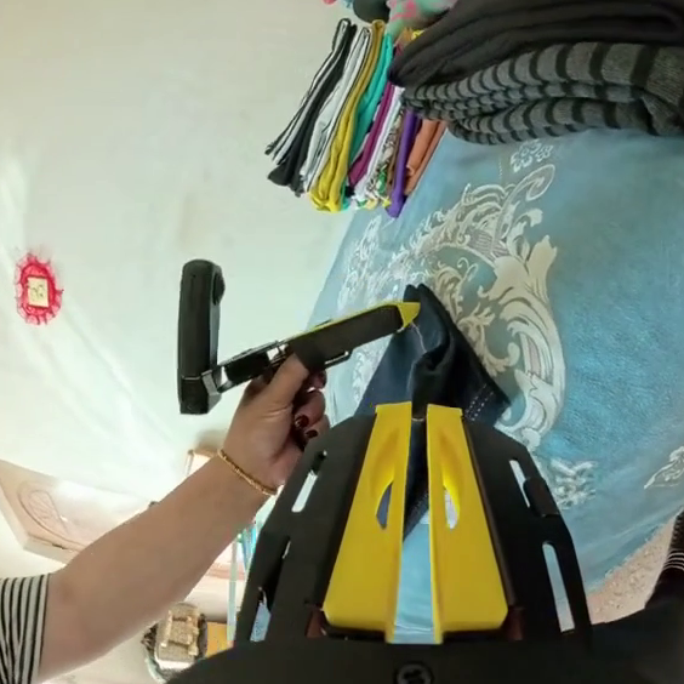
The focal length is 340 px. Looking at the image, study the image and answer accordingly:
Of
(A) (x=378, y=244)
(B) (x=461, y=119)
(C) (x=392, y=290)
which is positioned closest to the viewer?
(B) (x=461, y=119)

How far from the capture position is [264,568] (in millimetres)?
64

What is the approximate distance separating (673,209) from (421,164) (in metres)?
0.487

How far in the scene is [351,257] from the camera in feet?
2.980

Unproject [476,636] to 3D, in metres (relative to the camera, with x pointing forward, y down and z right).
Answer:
(0.044, 0.054, 0.023)

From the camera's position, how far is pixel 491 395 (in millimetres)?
212

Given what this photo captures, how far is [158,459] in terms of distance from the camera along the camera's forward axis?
1.491 metres

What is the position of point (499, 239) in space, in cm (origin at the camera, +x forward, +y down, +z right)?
(27.6, -9.5, 13.1)

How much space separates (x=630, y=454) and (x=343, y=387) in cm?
49.1

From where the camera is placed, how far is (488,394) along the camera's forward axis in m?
0.214

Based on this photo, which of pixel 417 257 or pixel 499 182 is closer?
pixel 499 182

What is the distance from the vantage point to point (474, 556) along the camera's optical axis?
5.8 centimetres

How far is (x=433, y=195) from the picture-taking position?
48.2cm

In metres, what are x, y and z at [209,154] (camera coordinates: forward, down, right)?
(0.946, -0.566, -0.410)

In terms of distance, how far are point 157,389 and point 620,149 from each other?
1.504 m

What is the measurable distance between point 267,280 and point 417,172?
2.255 feet

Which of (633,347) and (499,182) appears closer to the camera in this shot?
(633,347)

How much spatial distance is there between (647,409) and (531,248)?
5.68 inches

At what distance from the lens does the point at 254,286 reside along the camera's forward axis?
1147 millimetres

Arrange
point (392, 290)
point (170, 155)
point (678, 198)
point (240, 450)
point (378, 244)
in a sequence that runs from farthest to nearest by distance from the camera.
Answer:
point (170, 155)
point (378, 244)
point (392, 290)
point (240, 450)
point (678, 198)

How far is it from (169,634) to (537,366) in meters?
3.169

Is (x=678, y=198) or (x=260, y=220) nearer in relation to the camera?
(x=678, y=198)

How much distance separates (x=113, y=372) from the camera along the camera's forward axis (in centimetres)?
125.8
